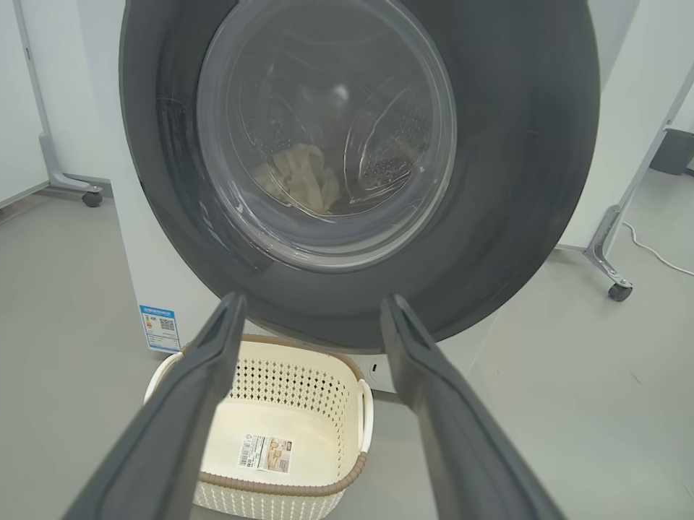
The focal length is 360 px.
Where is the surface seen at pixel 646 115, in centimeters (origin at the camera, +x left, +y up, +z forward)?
(-81.4, 39.3, 99.4)

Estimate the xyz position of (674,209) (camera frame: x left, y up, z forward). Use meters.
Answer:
(-1.723, 0.266, 1.954)

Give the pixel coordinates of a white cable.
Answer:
[681,268]

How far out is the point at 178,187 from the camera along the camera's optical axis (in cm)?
42.7

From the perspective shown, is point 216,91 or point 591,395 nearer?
point 216,91

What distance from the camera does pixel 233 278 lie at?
46.7 cm

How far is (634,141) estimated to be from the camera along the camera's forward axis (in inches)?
40.56

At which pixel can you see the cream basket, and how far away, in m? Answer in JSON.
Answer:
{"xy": [314, 376], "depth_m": 0.582}

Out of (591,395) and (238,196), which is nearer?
(238,196)

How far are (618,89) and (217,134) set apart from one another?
3.468 ft

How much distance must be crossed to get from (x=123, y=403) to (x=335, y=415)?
366mm

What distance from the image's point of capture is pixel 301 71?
39.9 centimetres

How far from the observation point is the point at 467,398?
7.1 cm

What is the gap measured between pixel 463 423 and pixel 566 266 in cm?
135.7

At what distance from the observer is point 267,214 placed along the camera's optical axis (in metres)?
0.47

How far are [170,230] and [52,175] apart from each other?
1093mm

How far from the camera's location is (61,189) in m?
1.20

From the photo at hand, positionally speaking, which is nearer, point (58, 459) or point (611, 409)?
point (58, 459)

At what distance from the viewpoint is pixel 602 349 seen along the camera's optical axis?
89.8 centimetres
